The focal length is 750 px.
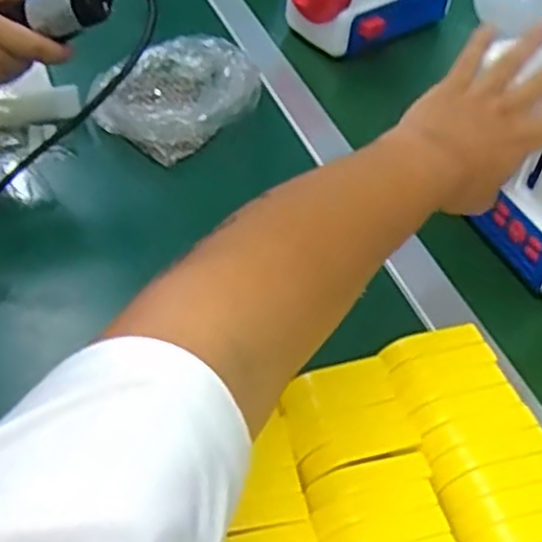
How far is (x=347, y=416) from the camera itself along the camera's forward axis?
46.7 centimetres

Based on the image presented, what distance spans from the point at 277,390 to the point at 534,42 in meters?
0.342

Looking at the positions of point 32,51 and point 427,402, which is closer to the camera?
point 427,402

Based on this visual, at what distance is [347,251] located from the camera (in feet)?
1.183

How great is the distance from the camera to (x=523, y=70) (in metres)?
0.542

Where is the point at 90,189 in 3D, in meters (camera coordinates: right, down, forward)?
(-0.177, -0.079, 0.726)

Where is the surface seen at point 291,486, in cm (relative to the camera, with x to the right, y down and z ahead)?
(1.1, 12.2, 43.2)

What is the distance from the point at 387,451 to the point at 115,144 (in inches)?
16.37

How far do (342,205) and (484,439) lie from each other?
0.186 metres

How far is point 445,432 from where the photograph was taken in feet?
1.510

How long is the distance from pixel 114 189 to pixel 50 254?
0.095 meters

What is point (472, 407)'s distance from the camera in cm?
47.0

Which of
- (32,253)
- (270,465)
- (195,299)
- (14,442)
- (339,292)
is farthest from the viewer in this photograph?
(32,253)

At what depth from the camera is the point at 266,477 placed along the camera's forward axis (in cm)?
43.2

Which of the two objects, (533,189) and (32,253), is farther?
(32,253)

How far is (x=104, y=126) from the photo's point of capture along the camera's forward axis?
690 mm

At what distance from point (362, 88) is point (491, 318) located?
0.966 ft

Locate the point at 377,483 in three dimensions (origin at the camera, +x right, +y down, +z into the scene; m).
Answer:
(0.061, 0.122, 0.439)

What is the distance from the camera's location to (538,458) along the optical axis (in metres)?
0.449

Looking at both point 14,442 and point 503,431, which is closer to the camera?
point 14,442

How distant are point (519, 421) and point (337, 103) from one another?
46.7 cm

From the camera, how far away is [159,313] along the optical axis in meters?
0.304

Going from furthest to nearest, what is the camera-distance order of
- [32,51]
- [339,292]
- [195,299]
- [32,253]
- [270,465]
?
1. [32,253]
2. [32,51]
3. [270,465]
4. [339,292]
5. [195,299]
